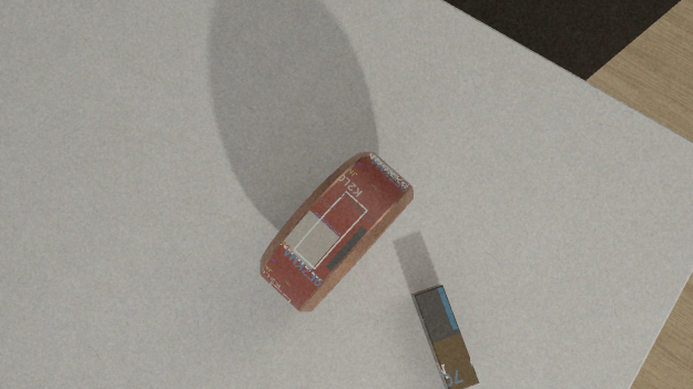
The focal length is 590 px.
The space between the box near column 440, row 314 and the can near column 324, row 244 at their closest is 3.5 cm.
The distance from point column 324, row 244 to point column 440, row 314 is 9.4 cm.
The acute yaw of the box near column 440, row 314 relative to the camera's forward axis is 17°.
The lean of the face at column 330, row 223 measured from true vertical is 88°.
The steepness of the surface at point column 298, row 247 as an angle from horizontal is 26°.
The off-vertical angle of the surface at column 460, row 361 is 90°.
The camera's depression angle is 82°.
